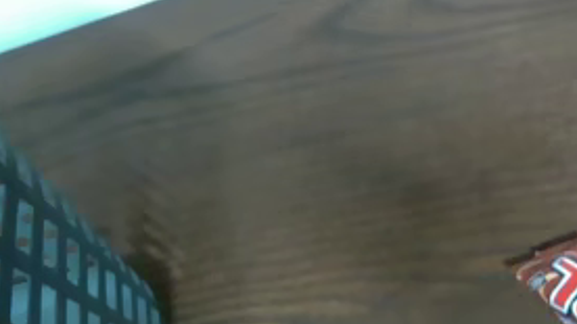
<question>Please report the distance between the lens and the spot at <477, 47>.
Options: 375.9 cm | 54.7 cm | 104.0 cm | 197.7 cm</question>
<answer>54.7 cm</answer>
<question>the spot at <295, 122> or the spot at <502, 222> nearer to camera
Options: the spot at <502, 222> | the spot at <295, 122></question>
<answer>the spot at <502, 222></answer>
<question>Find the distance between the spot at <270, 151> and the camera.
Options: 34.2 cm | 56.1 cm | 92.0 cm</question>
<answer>56.1 cm</answer>
